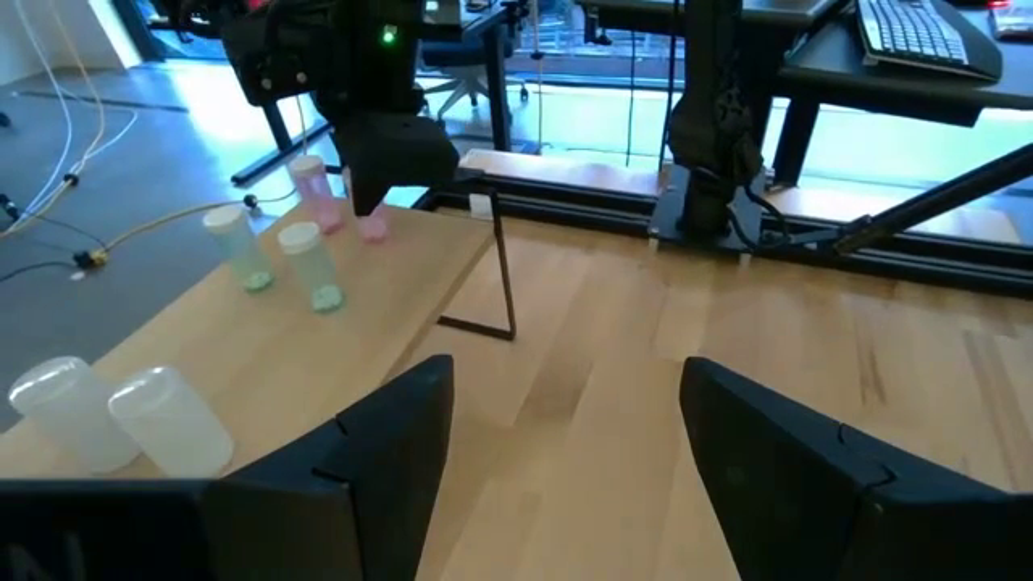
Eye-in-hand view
If your eyes travel down the frame, which of the white bottle @ (58,394) or the small bottle @ (299,236) is the final one they meet? -> The white bottle.
In Hebrew reading order, which of the white bottle @ (58,394) or the small bottle @ (299,236) would be read last? -> The white bottle.
Which way do you tap the small bottle @ (299,236), right or left in this view, to open the gap between it and the white bottle @ (58,394)? -> Right.
